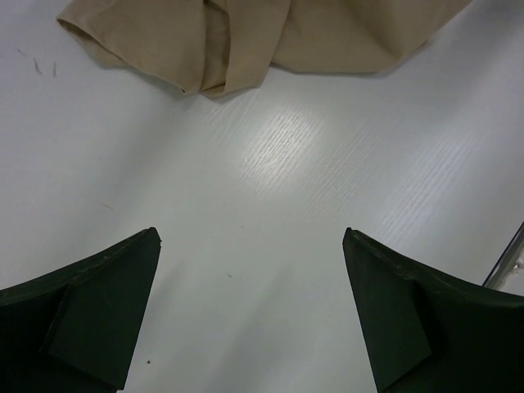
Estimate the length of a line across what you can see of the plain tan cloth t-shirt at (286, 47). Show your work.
Real size ≈ 32.7 cm
Edge pixels: (84, 47), (416, 47)
Size in pixels = 416 - 84 = 332 px
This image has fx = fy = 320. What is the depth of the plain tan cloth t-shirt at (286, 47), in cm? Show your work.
Depth = focal length · real size / size in pixels = 320 · 32.7 / 332 = 31.5 cm
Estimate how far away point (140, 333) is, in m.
0.295
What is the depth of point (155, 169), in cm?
30.8
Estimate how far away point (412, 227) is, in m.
0.320
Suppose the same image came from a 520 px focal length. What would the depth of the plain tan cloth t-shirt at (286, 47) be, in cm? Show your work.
Depth = focal length · real size / size in pixels = 520 · 32.7 / 332 = 51.2 cm
